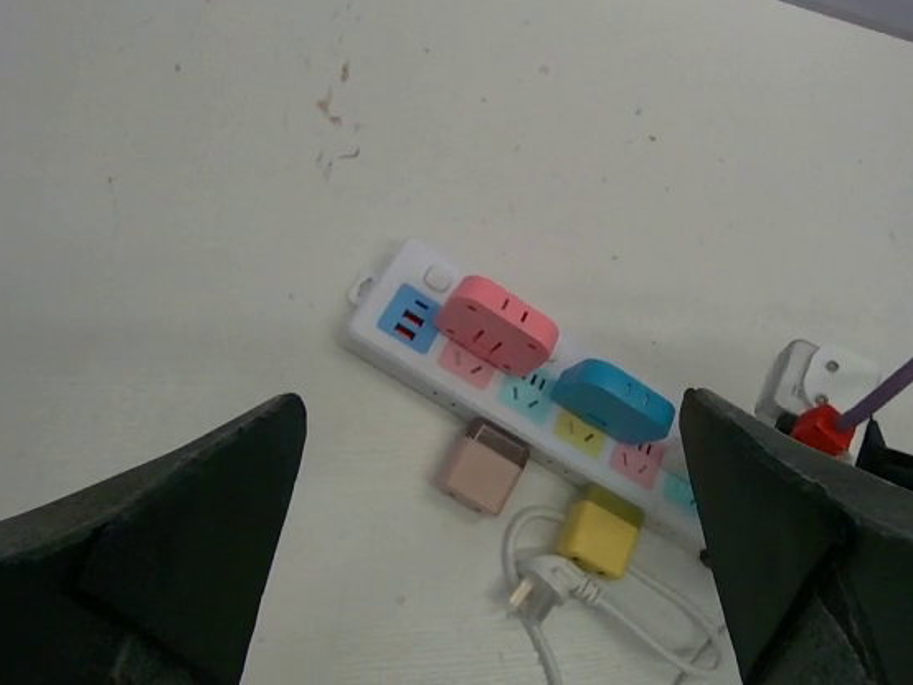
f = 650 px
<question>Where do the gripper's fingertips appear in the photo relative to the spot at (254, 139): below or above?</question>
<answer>Below</answer>
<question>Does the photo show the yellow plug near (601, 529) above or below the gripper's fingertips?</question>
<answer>Below</answer>
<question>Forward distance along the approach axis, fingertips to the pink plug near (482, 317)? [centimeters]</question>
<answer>Approx. 14.9 cm</answer>
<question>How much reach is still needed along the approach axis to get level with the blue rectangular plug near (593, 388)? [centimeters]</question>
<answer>Approx. 12.1 cm</answer>
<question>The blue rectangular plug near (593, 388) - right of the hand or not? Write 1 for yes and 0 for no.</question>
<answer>1</answer>
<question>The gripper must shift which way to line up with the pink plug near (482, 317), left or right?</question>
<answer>Left</answer>
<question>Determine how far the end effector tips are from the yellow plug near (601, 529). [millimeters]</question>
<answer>Approx. 274 mm</answer>
